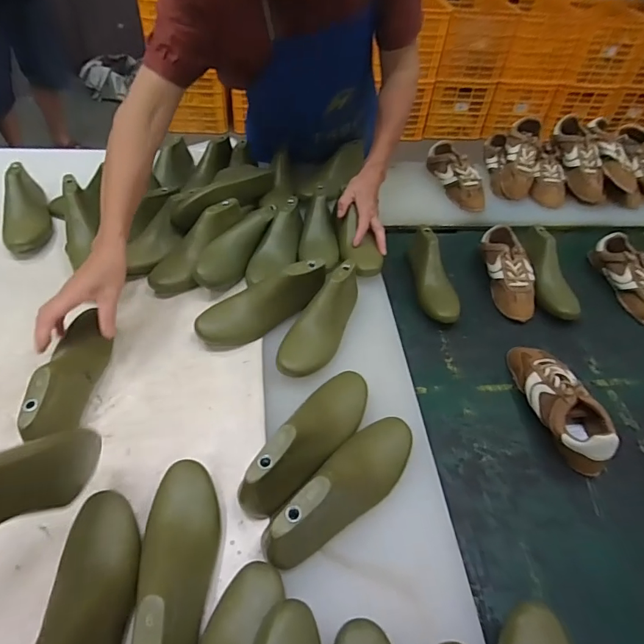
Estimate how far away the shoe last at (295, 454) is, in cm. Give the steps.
Edges: (365, 381), (241, 508)
True size across the view ≈ 22.3 cm
Size in the image = √((365 - 241)² + (508 - 381)²) = 177 px
Focal length ≈ 440 px
Depth = focal length × true size / size in the image = 440 × 22.3 / 177 = 55.4 cm
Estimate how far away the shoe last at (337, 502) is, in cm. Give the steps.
Edges: (270, 562), (408, 425)
True size across the view ≈ 22.5 cm
Size in the image = √((408 - 270)² + (562 - 425)²) = 194 px
Depth = focal length × true size / size in the image = 440 × 22.5 / 194 = 51.0 cm
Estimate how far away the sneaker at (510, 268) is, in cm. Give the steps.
Edges: (498, 225), (521, 323)
True size across the view ≈ 20.5 cm
Size in the image = √((521 - 498)² + (323 - 225)²) = 101 px
Depth = focal length × true size / size in the image = 440 × 20.5 / 101 = 89.3 cm
